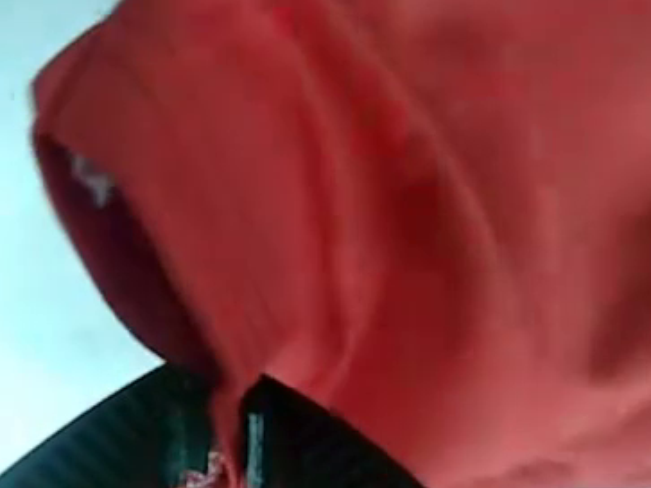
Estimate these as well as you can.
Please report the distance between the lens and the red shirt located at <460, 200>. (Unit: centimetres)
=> 15 centimetres
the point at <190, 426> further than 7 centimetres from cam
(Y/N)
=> Y
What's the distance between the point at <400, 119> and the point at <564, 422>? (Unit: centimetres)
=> 7 centimetres
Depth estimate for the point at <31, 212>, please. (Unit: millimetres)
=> 155 millimetres
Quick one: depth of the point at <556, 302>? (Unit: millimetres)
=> 161 millimetres
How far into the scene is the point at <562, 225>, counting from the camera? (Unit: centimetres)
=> 16 centimetres
